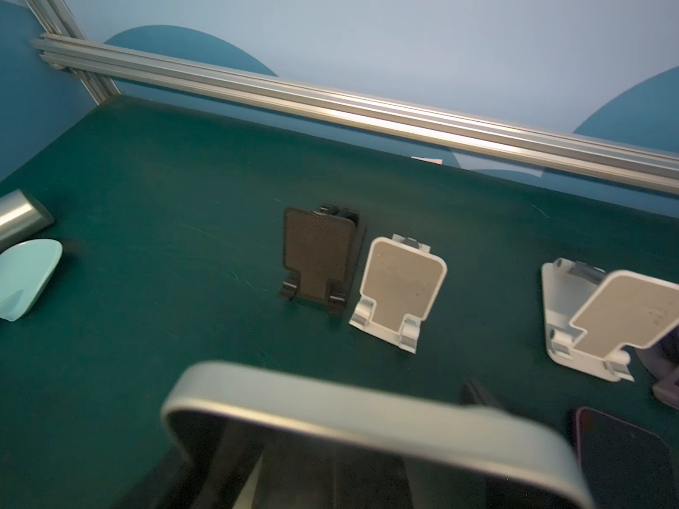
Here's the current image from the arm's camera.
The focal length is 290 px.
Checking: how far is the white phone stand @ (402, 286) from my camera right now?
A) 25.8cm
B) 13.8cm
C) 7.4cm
A)
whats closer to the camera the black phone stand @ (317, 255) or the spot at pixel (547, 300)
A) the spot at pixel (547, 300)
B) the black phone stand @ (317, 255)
B)
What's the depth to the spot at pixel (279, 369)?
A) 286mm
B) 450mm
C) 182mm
A)
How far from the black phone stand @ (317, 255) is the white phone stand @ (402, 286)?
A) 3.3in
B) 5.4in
A)
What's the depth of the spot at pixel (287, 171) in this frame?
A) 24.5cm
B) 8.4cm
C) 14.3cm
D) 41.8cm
D)
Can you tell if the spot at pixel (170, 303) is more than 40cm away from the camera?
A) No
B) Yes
A)
